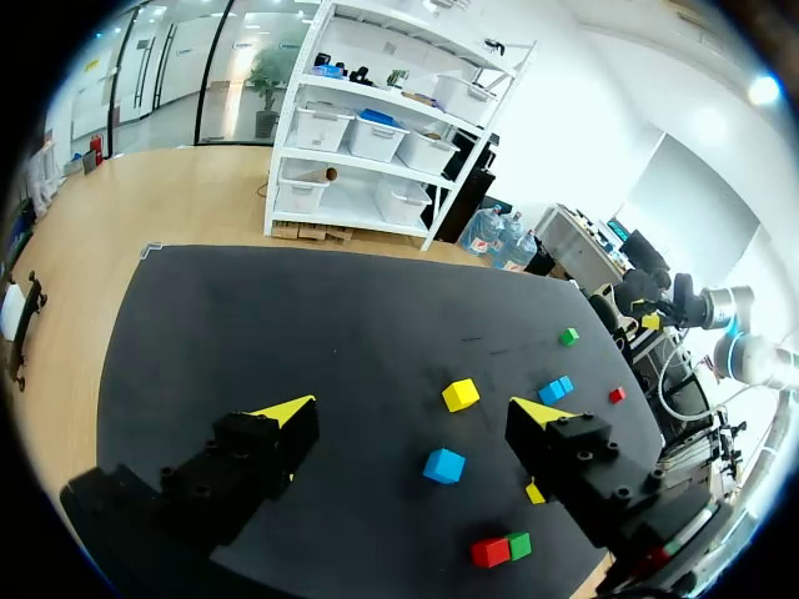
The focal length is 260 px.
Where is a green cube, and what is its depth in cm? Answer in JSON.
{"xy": [569, 336], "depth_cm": 51.7}
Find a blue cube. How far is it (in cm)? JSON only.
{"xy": [445, 464], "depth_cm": 23.2}
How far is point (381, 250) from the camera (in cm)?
168.8
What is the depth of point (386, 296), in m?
0.400
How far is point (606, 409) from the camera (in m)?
0.438
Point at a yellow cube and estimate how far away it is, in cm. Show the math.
Location: (462, 393)
Edges: (446, 401), (474, 387)
Span in the image = √((474 − 446)² + (401 − 387)²) = 31 px
Physical span ≈ 3.9 cm
Distance = focal length × physical span / span in the image = 260 × 3.9 / 31 = 32.7 cm
